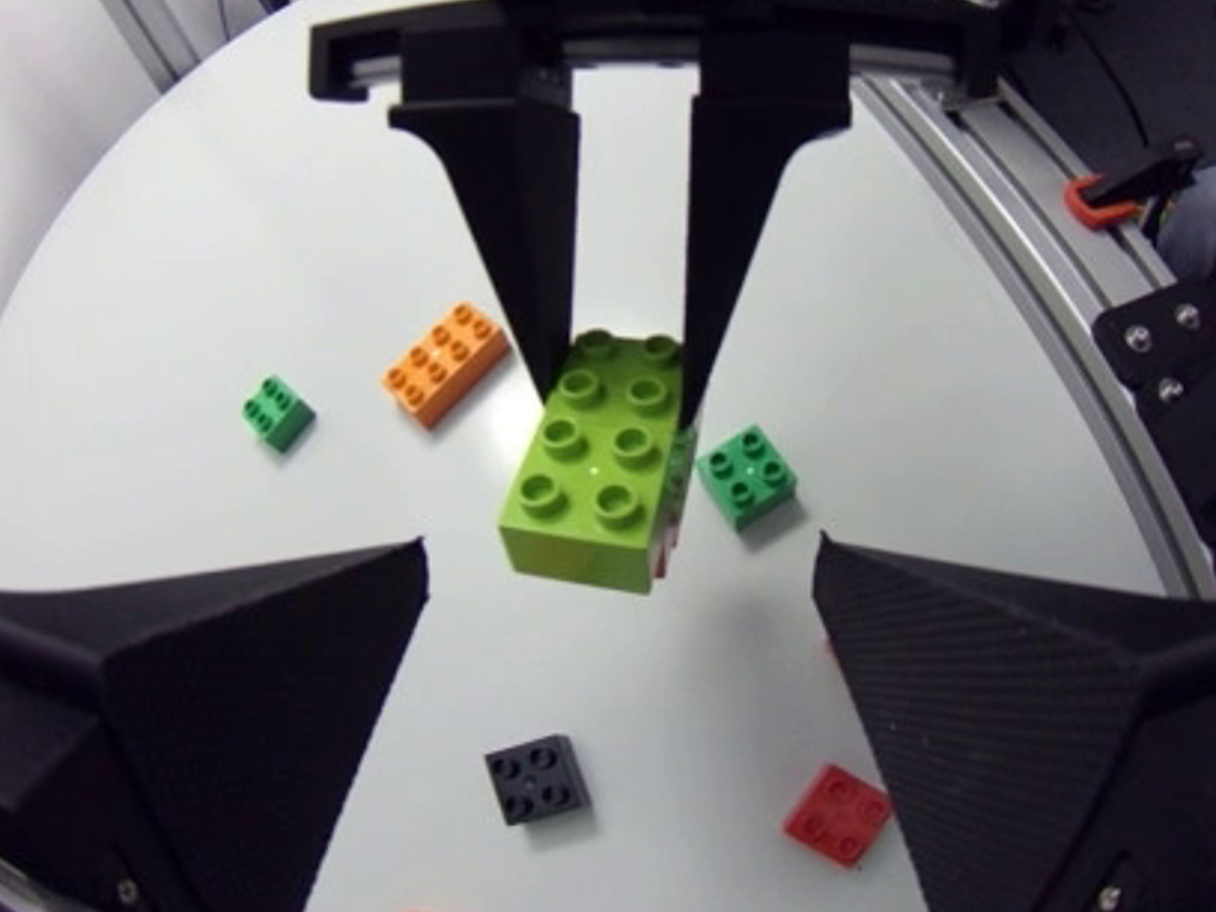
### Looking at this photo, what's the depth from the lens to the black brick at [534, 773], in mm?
227 mm.

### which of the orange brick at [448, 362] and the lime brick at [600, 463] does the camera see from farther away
The orange brick.

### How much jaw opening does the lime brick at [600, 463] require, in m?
0.032 m.

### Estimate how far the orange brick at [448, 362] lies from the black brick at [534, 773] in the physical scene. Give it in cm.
19.8 cm.

